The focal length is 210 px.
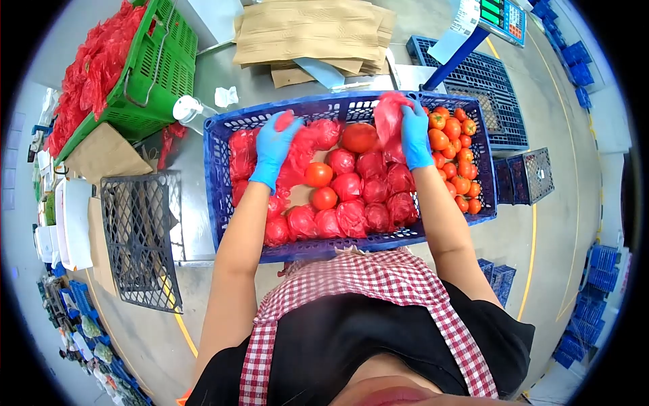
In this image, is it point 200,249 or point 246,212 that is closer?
point 246,212

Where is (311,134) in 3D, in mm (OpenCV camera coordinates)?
(-16, -127, 383)

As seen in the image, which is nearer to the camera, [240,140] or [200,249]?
[240,140]

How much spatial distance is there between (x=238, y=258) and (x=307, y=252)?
15.1cm

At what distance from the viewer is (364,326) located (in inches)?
7.17

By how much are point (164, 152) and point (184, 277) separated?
1.344 m

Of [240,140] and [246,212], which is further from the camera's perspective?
[240,140]

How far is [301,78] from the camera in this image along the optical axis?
1.806ft

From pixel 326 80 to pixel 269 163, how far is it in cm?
36.1

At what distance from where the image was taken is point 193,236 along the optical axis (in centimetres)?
61.1

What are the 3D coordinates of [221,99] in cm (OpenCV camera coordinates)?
(-31.7, -32.7, 55.8)

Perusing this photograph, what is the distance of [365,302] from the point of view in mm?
198

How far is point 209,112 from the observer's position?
483mm

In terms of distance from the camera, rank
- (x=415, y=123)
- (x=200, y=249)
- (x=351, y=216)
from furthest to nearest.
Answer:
(x=200, y=249) > (x=351, y=216) > (x=415, y=123)

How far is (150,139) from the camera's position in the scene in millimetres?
576

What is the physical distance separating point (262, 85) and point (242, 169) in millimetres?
360

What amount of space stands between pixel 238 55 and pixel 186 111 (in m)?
0.243

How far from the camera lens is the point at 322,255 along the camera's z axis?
398 mm

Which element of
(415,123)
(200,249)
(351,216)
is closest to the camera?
(415,123)

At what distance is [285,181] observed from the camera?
0.442 metres

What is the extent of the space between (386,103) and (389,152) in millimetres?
147

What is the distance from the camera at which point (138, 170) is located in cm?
48.2

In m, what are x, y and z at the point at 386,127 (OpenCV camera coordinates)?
(0.131, -0.145, 0.380)
